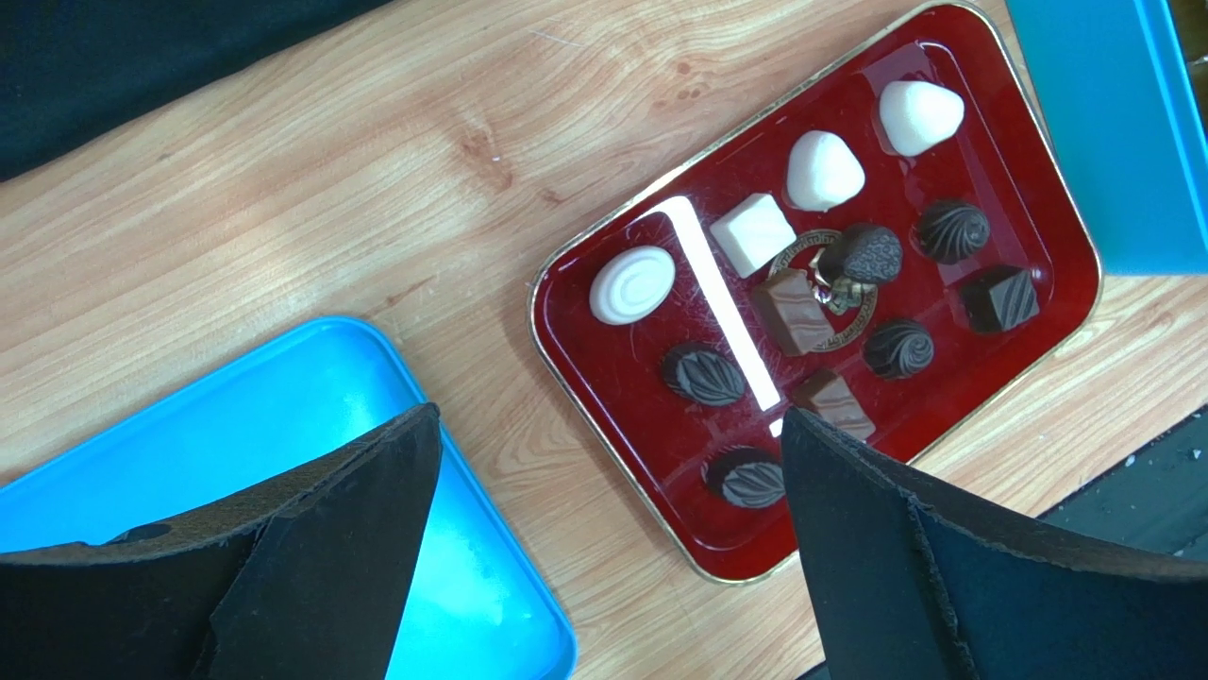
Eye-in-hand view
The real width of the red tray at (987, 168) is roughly 6.7 inches.
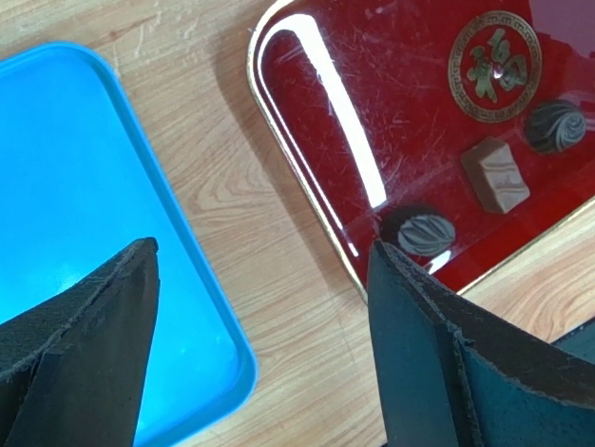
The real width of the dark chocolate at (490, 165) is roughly 0.9 inches.
